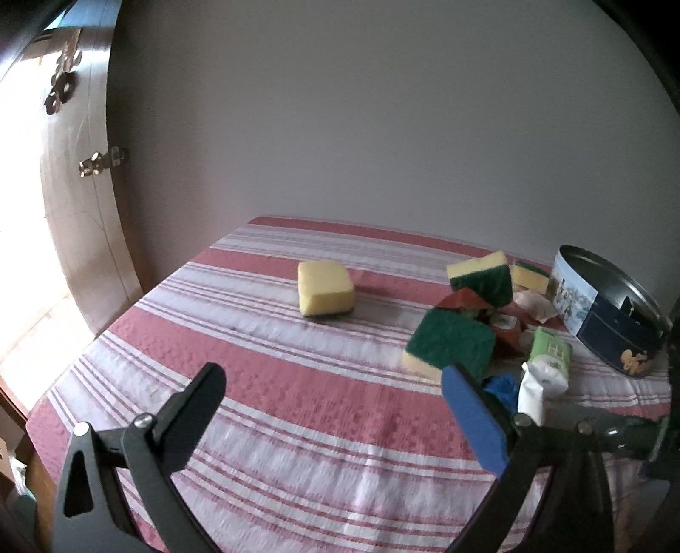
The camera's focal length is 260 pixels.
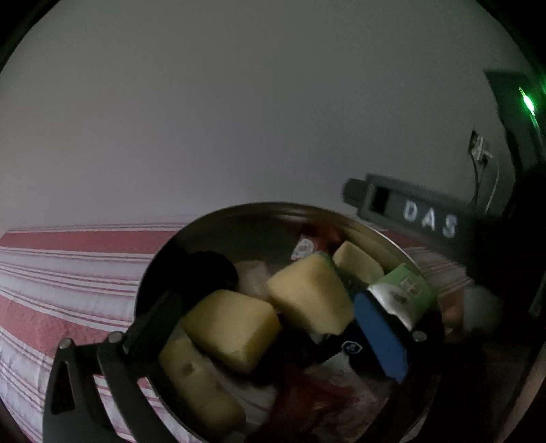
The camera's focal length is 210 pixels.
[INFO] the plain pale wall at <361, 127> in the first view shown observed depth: 40 cm
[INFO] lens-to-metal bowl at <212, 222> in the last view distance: 22 cm
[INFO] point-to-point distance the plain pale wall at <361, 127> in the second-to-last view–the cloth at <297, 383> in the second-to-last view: 42 cm
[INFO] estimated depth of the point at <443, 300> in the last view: 23 cm
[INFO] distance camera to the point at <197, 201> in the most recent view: 31 cm
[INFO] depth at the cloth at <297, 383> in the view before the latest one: 19 cm
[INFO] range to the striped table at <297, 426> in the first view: 16 cm
